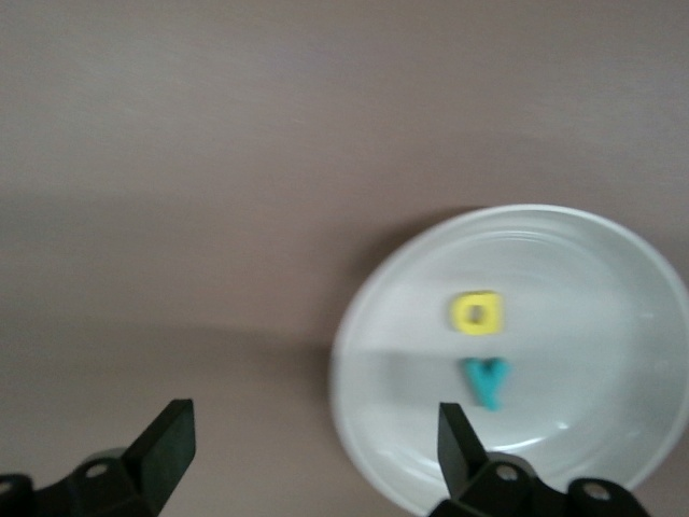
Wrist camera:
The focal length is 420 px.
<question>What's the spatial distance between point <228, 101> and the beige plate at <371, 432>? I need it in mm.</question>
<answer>Approximately 206 mm.</answer>
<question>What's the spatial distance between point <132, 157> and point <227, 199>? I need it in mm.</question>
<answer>Approximately 57 mm.</answer>
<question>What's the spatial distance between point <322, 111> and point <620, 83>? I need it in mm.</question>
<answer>Approximately 157 mm.</answer>
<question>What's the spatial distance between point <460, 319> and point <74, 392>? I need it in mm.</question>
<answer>Approximately 243 mm.</answer>
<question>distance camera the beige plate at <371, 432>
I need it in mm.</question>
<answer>Approximately 250 mm.</answer>
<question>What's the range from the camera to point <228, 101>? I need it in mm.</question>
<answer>Approximately 222 mm.</answer>
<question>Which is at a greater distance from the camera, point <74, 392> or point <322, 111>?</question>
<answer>Point <74, 392>.</answer>
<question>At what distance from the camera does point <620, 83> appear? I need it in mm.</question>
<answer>Approximately 216 mm.</answer>
